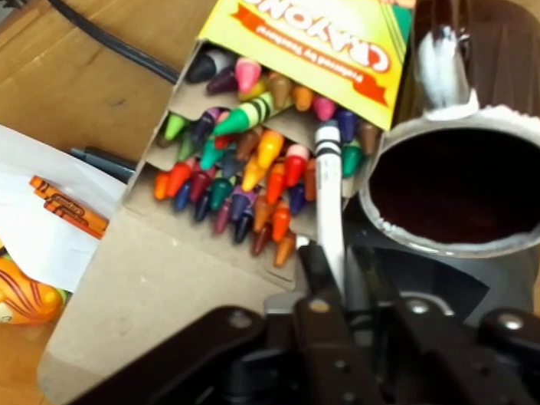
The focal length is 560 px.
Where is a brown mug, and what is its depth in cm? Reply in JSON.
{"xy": [518, 60], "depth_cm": 19.7}
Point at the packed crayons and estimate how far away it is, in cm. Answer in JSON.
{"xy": [266, 155], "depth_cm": 19.9}
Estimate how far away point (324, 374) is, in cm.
9.6
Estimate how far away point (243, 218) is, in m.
0.215
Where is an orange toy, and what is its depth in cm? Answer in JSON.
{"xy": [1, 282], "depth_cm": 52.7}
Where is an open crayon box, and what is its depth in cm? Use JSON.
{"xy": [307, 28], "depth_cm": 20.6}
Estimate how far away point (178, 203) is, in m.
0.211
